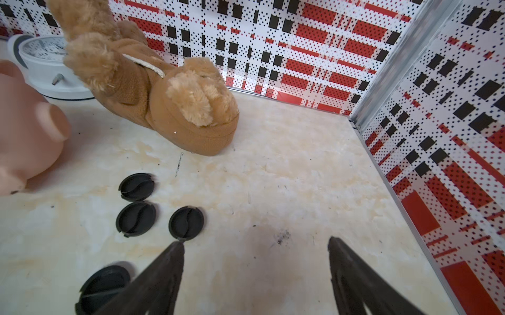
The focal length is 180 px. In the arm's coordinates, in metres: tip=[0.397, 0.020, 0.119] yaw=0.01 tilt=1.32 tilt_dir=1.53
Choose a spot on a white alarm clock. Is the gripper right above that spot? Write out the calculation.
White alarm clock: at (48, 66)
Going straight down, the gripper lands at: (229, 303)
Error right in the image ~ -0.302 m
Error up in the image ~ 0.231 m
Image right, in the arm's axes = (cos(yaw), sin(yaw)) = (cos(0.01), sin(0.01)) = (1.000, 0.010)
Image up, in the arm's axes = (-sin(yaw), cos(yaw)) = (-0.010, 1.000)
Move = error right * image right + error up * image up = -0.302 * (1.000, 0.010) + 0.231 * (-0.010, 1.000) = (-0.304, 0.228) m
New position = tip + move = (0.397, 0.020) + (-0.304, 0.228) = (0.093, 0.248) m
Distance to move = sqrt((-0.304)**2 + 0.228**2) = 0.380 m
Lined up (within 0.02 m)? 0.380 >= 0.02, so no
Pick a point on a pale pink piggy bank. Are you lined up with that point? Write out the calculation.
Pale pink piggy bank: at (44, 135)
Going straight down, the gripper lands at: (229, 303)
Error right in the image ~ -0.204 m
Error up in the image ~ 0.102 m
Image right, in the arm's axes = (cos(yaw), sin(yaw)) = (cos(0.01), sin(0.01)) = (1.000, 0.010)
Image up, in the arm's axes = (-sin(yaw), cos(yaw)) = (-0.010, 1.000)
Move = error right * image right + error up * image up = -0.204 * (1.000, 0.010) + 0.102 * (-0.010, 1.000) = (-0.205, 0.100) m
New position = tip + move = (0.397, 0.020) + (-0.205, 0.100) = (0.192, 0.120) m
Distance to move = sqrt((-0.205)**2 + 0.100**2) = 0.228 m
Lined up (within 0.02 m)? 0.228 >= 0.02, so no
